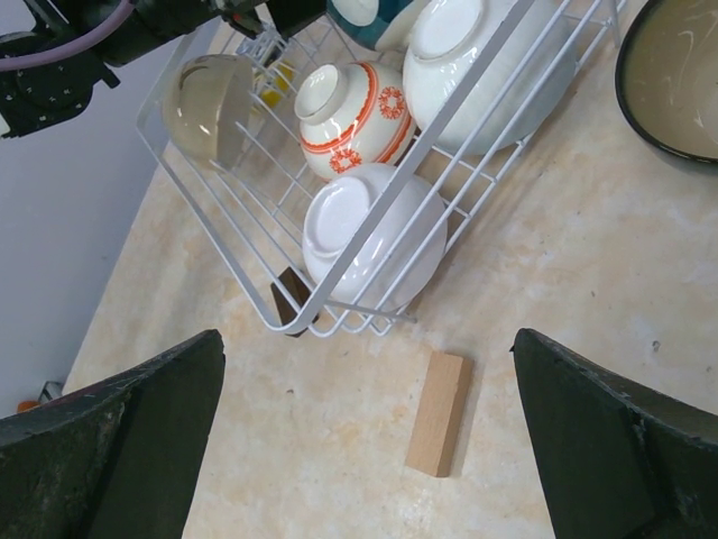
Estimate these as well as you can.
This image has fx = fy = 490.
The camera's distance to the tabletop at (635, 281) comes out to 265 mm.
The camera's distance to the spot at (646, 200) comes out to 274 mm.
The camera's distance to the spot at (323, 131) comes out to 376 mm.
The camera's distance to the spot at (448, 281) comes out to 348 mm.
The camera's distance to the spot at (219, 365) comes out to 146 mm.
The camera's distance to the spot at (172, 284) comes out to 615 mm.
